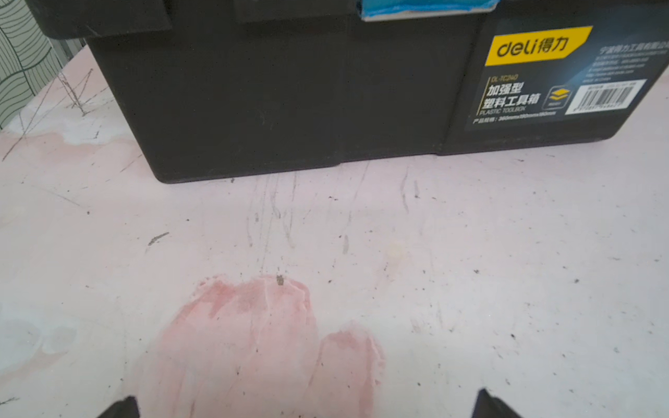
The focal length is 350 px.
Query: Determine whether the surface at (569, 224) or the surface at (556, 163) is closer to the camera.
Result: Should be the surface at (569, 224).
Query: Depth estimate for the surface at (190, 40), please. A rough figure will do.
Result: Around 17 centimeters.
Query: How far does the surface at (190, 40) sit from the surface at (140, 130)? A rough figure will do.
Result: The distance is about 6 centimeters.
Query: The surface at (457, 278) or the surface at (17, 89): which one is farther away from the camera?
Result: The surface at (17, 89), I'd say.
